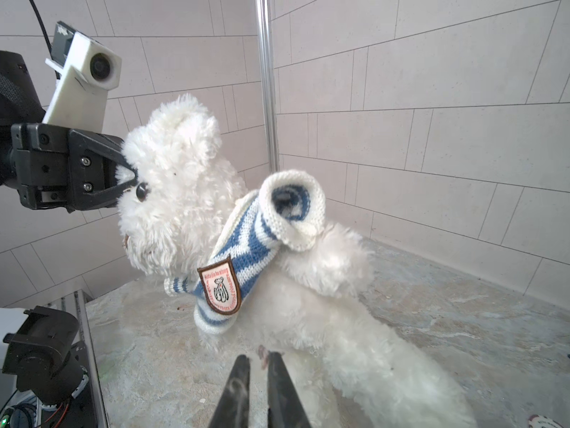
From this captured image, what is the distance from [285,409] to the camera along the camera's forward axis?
62 millimetres

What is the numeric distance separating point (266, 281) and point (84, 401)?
432 mm

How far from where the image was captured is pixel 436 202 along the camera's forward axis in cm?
62.5

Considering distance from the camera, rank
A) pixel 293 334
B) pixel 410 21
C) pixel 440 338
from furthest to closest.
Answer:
1. pixel 410 21
2. pixel 440 338
3. pixel 293 334

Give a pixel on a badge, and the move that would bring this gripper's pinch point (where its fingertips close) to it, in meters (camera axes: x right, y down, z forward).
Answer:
(219, 286), offset (-0.028, -0.014, 0.055)

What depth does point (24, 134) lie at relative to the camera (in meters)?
0.164

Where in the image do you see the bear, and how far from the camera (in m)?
(182, 178), 0.161 m

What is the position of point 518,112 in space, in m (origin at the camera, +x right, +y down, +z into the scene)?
(0.403, -0.164, 0.494)

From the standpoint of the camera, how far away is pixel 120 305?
530 millimetres

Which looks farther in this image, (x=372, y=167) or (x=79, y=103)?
(x=372, y=167)

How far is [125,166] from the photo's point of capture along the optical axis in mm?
186

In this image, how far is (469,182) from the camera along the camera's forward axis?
1.877 ft

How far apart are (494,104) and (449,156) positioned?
0.345 feet

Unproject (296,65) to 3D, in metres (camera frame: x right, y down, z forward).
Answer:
(0.027, -0.423, 0.775)

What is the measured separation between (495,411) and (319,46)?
0.792 m

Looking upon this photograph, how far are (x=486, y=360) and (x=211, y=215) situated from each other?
1.652 feet

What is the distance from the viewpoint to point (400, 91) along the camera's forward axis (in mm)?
606

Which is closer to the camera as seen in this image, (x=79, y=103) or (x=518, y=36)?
(x=79, y=103)

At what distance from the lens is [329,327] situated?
0.179 metres
